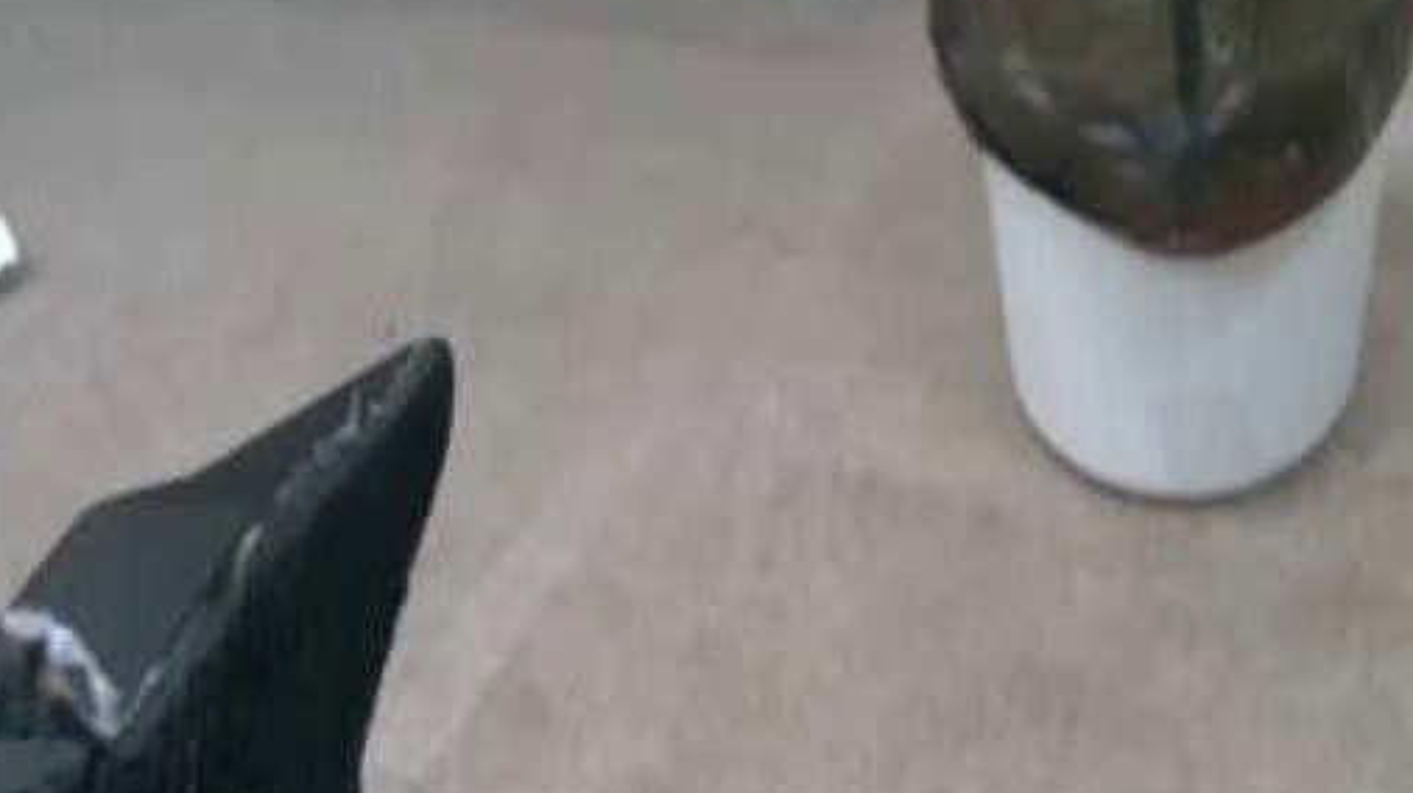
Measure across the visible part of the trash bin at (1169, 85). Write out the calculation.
Physical span: about 21.5 cm
Edge pixels: (941, 73), (1398, 97)
Apparent span = sqrt((1398 - 941)^2 + (97 - 73)^2) = 458 px
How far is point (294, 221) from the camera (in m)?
1.025
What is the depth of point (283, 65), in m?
1.194
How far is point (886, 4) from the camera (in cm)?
112.1
